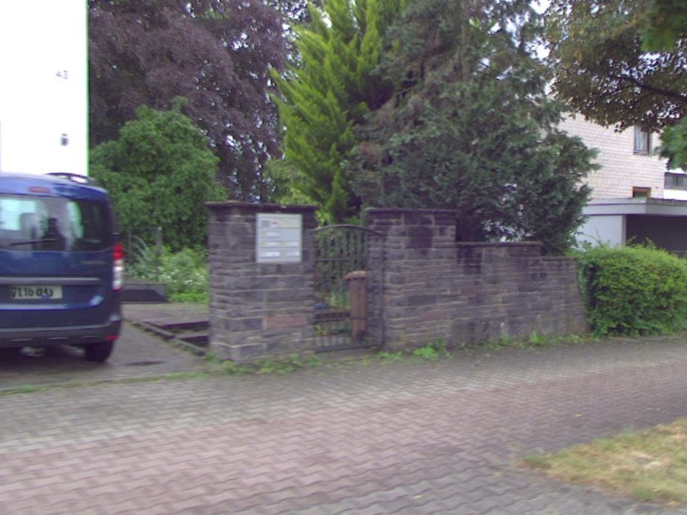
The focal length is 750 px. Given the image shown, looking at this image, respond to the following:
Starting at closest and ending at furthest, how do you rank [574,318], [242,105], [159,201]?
[574,318] → [159,201] → [242,105]

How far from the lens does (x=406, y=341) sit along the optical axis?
9.09m

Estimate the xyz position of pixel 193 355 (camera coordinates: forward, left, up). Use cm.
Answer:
(809, 158, -100)

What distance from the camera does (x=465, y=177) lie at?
37.8 ft

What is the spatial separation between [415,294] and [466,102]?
173 inches

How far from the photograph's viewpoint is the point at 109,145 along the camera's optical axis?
56.8 feet

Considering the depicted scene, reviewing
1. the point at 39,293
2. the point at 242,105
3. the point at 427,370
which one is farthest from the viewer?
the point at 242,105

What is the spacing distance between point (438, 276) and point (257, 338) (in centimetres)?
263

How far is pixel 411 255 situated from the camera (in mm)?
9118

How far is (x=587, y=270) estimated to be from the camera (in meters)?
11.5

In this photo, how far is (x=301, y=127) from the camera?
15.0 meters

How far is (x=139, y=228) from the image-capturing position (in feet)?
51.9

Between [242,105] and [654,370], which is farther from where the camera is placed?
[242,105]

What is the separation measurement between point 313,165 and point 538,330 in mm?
5511

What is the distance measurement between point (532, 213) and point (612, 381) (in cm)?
395

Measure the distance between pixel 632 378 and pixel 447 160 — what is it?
4.32 m

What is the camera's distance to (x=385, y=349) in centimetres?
892

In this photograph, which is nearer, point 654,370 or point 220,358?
point 220,358

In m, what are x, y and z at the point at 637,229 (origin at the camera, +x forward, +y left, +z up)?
(19.74, -7.89, 0.72)

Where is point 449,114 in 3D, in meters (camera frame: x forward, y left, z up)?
(12.21, -1.74, 2.24)

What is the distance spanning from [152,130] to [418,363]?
10420 millimetres

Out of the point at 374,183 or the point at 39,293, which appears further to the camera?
the point at 374,183

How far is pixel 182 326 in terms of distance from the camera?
949cm
